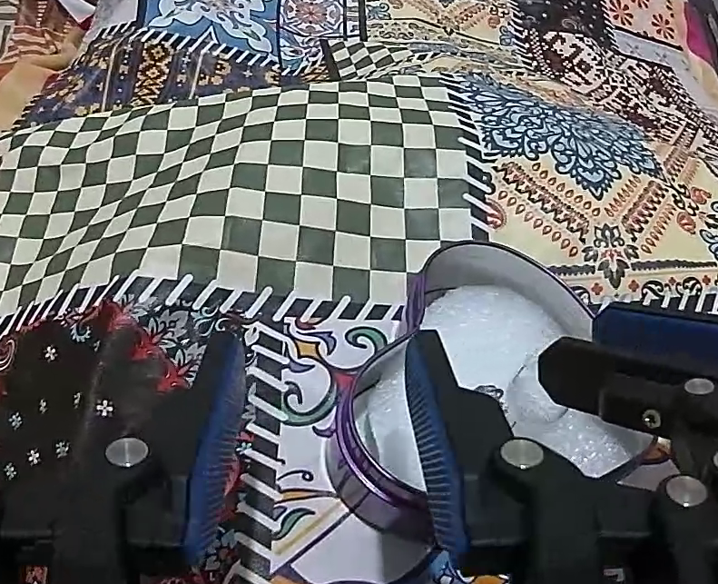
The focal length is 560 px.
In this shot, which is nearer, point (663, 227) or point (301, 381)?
point (301, 381)

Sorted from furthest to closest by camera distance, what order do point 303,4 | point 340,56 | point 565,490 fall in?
point 303,4 → point 340,56 → point 565,490

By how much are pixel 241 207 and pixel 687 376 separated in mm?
169

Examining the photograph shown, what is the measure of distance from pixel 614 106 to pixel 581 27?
0.393 ft

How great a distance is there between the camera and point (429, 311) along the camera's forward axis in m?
0.20

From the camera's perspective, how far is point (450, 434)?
9.4cm

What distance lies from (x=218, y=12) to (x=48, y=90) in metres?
0.16

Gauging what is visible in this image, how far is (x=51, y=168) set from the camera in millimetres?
254

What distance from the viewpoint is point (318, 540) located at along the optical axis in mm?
157

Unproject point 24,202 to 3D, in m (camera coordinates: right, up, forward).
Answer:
(-0.171, 0.041, 0.246)

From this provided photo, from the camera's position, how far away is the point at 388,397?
170 mm

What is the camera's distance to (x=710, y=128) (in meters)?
0.50

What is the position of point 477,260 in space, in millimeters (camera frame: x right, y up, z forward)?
(43, 11, 199)

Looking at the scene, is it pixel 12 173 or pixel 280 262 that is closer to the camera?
pixel 280 262

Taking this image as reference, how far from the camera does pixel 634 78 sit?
21.41 inches

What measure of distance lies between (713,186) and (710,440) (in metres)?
0.24

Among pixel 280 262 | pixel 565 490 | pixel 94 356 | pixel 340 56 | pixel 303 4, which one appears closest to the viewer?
pixel 565 490

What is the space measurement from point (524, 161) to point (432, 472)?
0.18 m

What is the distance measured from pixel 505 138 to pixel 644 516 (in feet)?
0.69

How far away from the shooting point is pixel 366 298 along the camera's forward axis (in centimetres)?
21.8

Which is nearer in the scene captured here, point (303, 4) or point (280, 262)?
point (280, 262)

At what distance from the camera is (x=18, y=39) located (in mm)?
675

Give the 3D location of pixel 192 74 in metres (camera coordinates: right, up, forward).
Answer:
(-0.131, 0.169, 0.400)
